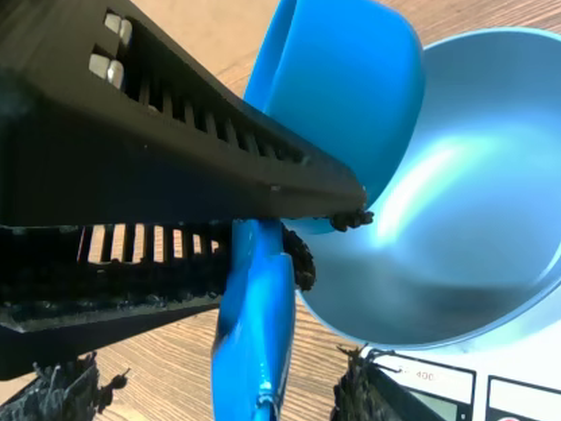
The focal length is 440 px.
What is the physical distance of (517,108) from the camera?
246 mm

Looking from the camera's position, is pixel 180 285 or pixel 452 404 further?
pixel 452 404

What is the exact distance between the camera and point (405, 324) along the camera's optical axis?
246mm

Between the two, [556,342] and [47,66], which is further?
[556,342]

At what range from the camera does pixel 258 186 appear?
77 millimetres

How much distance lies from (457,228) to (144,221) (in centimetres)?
23.8

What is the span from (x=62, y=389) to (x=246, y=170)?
49mm

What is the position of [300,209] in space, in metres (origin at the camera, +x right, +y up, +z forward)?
(0.004, 0.000, 0.088)

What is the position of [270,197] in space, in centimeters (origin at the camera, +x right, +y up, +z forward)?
(-0.2, 0.2, 8.0)

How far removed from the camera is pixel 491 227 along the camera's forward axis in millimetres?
258

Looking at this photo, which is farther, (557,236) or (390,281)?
(390,281)

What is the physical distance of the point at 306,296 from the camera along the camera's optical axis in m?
0.25

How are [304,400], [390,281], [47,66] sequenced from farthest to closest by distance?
[304,400]
[390,281]
[47,66]

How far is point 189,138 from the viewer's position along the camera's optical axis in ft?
0.21

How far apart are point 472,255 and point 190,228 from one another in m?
0.20

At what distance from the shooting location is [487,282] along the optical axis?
24.8 cm

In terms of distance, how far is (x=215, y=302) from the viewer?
93 mm

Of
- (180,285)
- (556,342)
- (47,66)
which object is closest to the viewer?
(47,66)

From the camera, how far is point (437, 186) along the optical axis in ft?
0.94

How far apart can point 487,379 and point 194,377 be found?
286 mm

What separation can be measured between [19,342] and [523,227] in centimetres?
24.6

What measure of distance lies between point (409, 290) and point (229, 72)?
1.761 feet

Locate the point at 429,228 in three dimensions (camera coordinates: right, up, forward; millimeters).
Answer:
(90, -11, 283)
